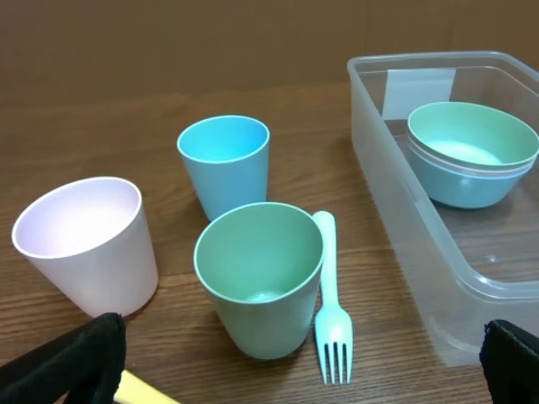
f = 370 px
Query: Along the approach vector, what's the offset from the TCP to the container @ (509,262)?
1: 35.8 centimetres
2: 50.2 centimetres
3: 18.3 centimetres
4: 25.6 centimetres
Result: 3
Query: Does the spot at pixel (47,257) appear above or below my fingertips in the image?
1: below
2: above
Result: 2
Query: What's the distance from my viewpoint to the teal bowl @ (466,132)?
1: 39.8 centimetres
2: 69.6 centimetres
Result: 1
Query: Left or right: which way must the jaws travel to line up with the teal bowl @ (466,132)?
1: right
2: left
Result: 1
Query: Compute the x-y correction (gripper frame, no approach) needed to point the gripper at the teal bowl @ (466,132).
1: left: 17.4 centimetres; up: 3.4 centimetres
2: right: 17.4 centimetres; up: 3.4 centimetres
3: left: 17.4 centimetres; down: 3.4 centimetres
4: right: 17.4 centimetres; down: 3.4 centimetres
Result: 4
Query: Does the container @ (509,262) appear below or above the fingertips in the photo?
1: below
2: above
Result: 2
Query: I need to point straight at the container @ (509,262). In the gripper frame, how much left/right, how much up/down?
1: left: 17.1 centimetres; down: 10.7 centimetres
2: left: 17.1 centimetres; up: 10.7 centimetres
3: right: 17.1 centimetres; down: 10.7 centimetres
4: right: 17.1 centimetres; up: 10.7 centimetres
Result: 3
